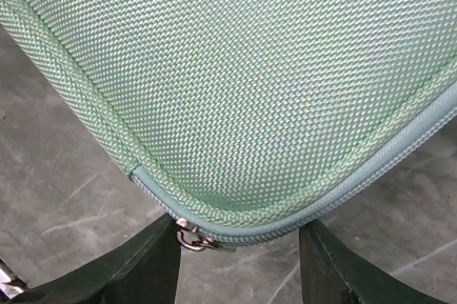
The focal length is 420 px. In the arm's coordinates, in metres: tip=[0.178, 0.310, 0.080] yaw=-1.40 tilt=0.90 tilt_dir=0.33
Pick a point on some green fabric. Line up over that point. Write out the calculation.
Green fabric: pixel (240, 61)
Where the gripper would land: (239, 223)
Offset right in the picture ≈ 0.006 m
Offset up in the picture ≈ 0.052 m
Picture right, in the arm's axes = (cos(yaw), sin(yaw)) = (cos(-1.40), sin(-1.40)) = (0.170, -0.985)
Picture up, in the arm's axes = (-sin(yaw), cos(yaw)) = (0.985, 0.170)
Move = offset right * picture right + offset up * picture up = 0.006 * (0.170, -0.985) + 0.052 * (0.985, 0.170) = (0.052, 0.003) m
Goal = tip + move = (0.178, 0.310) + (0.052, 0.003) = (0.230, 0.313) m
Distance to move = sqrt(0.052^2 + 0.003^2) = 0.052 m
Lined up before moving (within 0.02 m)? 0.052 >= 0.02, so no
